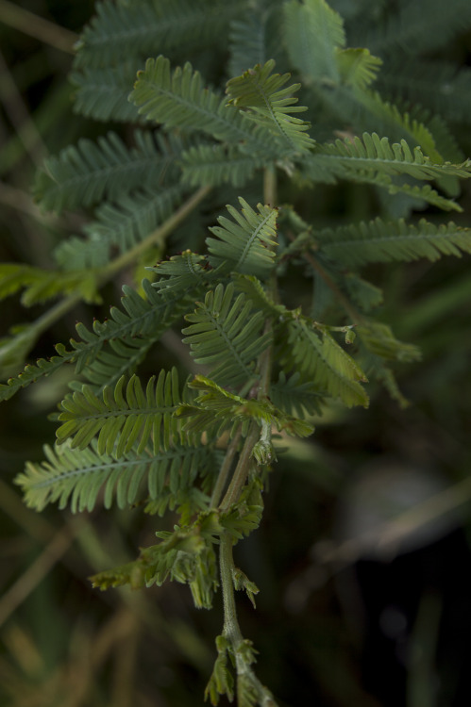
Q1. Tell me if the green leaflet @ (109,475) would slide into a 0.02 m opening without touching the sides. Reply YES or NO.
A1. YES

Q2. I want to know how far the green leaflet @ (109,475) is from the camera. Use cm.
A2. 10.4

